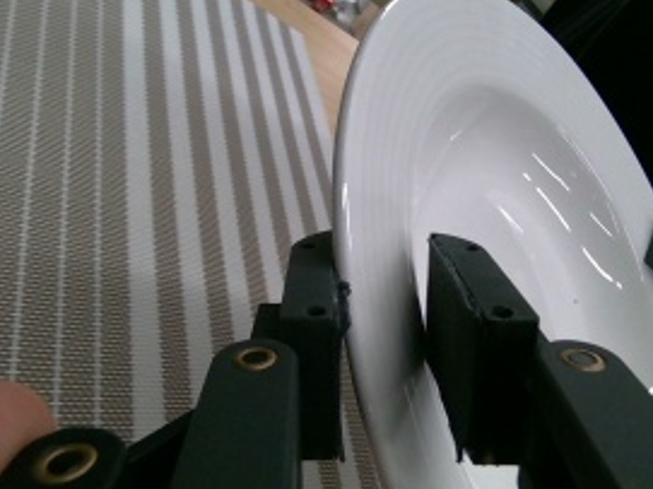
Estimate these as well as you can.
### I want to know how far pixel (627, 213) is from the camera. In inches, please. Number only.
8.4

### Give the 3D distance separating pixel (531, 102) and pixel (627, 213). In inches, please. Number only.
2.7

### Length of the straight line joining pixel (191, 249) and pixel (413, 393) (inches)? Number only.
6.2

